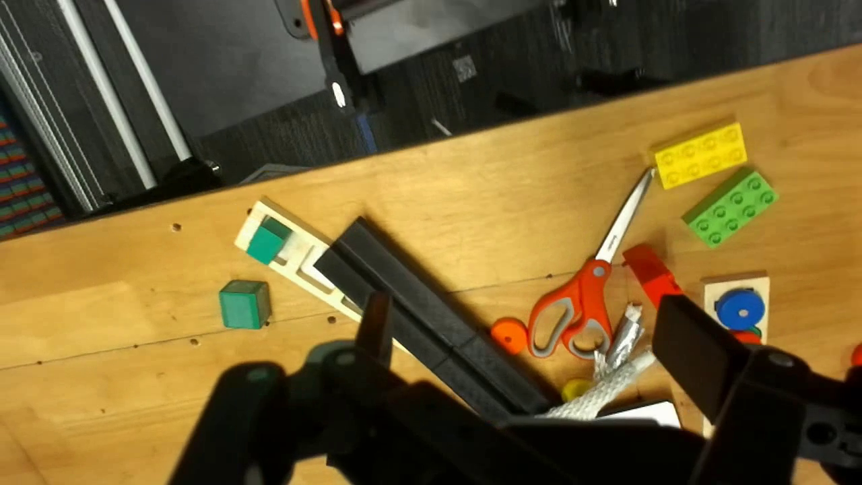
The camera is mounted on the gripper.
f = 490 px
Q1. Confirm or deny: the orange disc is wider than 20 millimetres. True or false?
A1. true

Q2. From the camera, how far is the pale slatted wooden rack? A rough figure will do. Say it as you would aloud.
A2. four hundred ninety-five millimetres

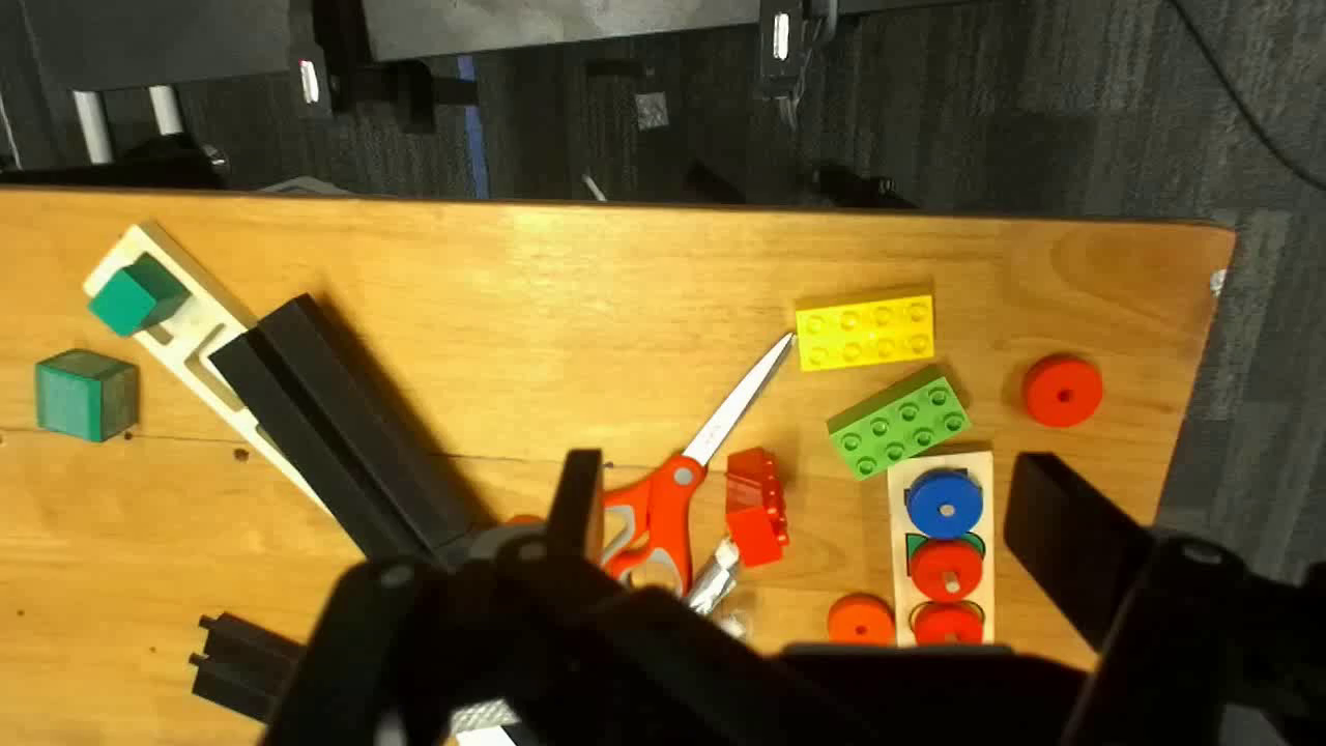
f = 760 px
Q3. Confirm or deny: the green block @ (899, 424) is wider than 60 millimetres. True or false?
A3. false

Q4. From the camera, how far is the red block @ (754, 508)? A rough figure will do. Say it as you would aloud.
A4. three hundred sixty-six millimetres

